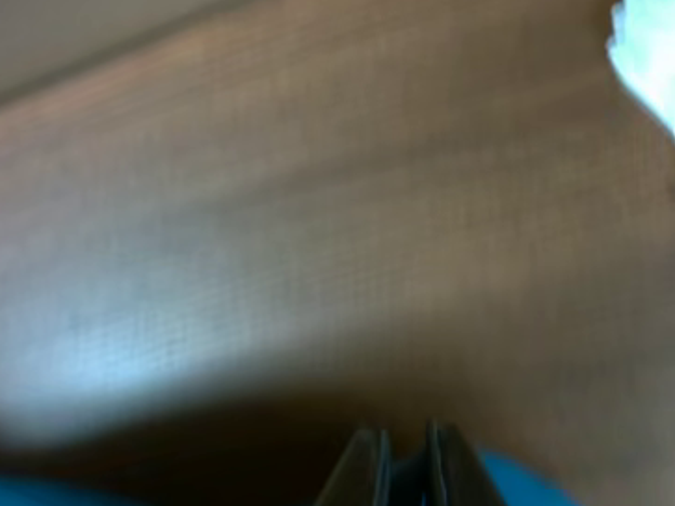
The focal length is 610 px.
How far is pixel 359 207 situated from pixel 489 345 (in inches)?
3.68

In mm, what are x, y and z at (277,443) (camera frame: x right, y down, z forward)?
(-28, 96, 314)

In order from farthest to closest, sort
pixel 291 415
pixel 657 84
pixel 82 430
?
pixel 82 430 → pixel 291 415 → pixel 657 84

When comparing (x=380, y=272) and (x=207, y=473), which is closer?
(x=380, y=272)

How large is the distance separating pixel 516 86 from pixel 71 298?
0.859ft

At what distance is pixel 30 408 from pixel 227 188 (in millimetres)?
162

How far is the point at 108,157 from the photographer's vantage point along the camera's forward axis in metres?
0.347

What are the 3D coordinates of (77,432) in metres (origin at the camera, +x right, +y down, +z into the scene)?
(-0.137, 0.095, 0.346)

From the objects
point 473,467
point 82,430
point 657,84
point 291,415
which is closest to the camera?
point 473,467

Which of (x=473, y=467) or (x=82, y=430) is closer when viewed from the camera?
(x=473, y=467)

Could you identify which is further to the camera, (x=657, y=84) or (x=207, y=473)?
(x=207, y=473)

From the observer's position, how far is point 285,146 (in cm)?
31.8

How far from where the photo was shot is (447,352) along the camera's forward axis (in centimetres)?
29.1

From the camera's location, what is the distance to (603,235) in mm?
272

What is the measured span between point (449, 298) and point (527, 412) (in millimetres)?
65

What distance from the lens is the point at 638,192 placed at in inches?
10.54

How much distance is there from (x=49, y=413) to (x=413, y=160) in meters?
0.239

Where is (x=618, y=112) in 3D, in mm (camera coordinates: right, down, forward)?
(135, -67, 271)

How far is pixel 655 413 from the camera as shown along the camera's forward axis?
26.3cm

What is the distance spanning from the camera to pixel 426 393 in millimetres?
294

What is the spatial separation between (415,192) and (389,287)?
0.049m

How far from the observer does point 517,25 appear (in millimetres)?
286

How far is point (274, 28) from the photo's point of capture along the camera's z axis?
322mm
